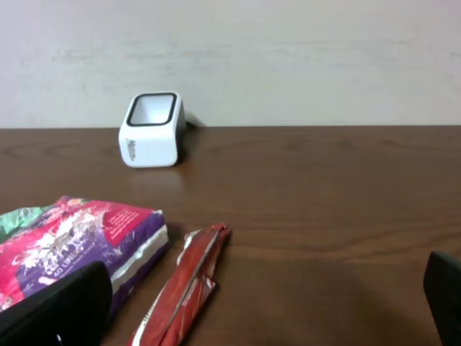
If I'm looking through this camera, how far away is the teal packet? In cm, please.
30.7 cm

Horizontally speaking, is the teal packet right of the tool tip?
No

